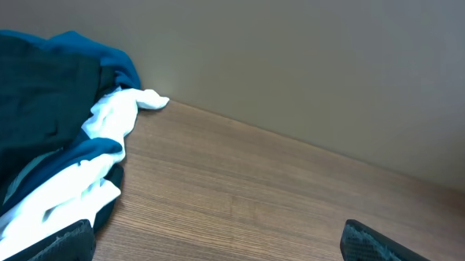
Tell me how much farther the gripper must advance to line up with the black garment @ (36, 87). Around 27.0 centimeters forward.
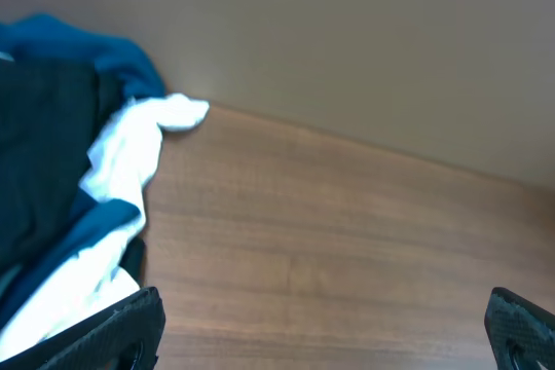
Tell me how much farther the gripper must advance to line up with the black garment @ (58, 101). Around 30.5 centimeters forward.
